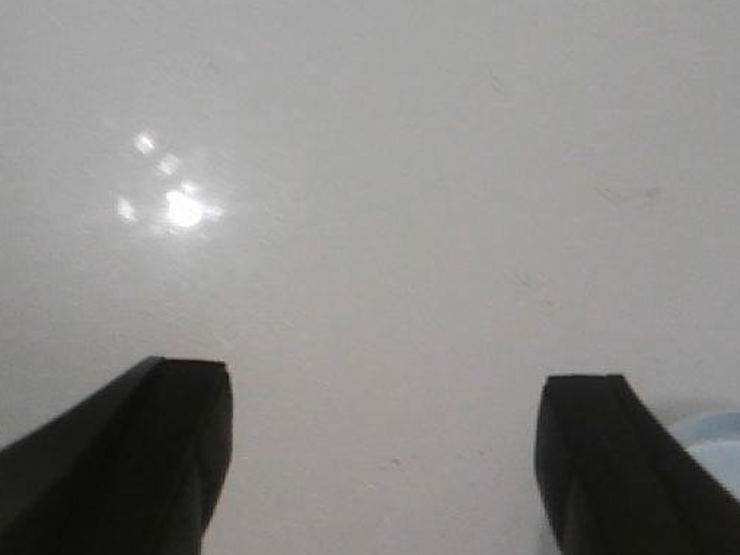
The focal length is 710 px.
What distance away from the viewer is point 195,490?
0.311 feet

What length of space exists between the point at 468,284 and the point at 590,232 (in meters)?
0.08

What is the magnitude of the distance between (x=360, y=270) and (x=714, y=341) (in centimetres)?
19.4

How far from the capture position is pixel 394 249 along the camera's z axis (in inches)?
15.41

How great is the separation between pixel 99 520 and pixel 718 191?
0.41 metres

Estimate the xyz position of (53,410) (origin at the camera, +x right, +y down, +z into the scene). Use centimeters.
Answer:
(-15.6, 6.5, 36.5)

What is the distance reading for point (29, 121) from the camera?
409 mm

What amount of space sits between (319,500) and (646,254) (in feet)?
0.72

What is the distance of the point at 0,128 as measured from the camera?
1.335 ft

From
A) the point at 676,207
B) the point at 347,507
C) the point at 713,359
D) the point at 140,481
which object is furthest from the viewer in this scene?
the point at 676,207

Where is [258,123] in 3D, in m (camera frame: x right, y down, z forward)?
(-0.064, -0.089, 0.412)

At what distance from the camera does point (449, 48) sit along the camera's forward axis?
42.8 centimetres

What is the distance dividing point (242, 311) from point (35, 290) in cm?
10.7

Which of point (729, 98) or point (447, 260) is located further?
point (729, 98)

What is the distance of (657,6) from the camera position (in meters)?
0.44

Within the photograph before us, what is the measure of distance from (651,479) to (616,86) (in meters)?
0.38

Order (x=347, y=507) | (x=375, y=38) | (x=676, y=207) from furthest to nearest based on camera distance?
1. (x=375, y=38)
2. (x=676, y=207)
3. (x=347, y=507)

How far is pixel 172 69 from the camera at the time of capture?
1.377ft

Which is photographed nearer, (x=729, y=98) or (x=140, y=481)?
(x=140, y=481)

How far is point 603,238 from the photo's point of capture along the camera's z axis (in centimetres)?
39.6

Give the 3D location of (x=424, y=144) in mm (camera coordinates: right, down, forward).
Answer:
(32, -77, 410)

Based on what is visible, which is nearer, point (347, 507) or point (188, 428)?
point (188, 428)

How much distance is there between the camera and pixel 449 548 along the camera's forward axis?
34.9cm
